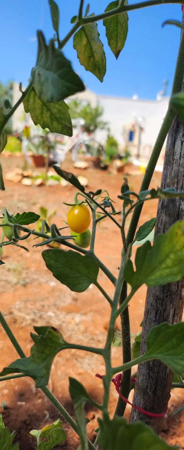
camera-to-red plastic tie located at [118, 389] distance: 413 mm
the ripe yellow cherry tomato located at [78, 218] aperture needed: 20 mm
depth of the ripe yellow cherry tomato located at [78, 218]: 392 mm
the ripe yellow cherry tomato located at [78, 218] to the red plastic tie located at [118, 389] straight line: 158 mm
